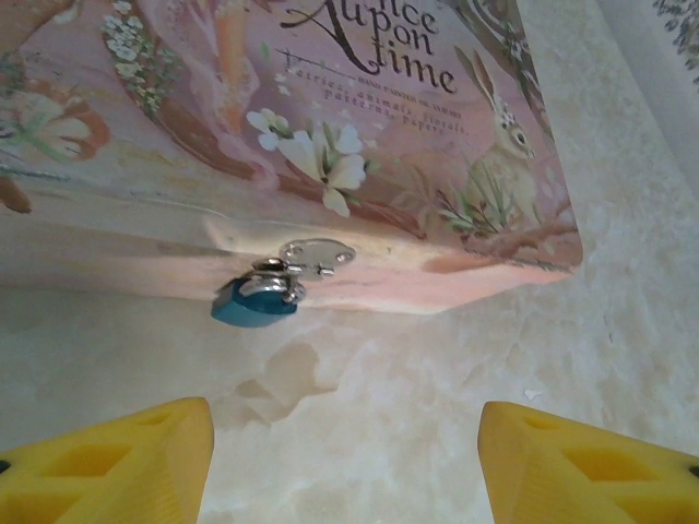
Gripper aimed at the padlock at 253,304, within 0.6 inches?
no
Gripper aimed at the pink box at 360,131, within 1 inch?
no
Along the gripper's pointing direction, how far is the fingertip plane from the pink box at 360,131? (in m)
approximately 0.068 metres
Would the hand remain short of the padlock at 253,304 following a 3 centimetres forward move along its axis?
yes
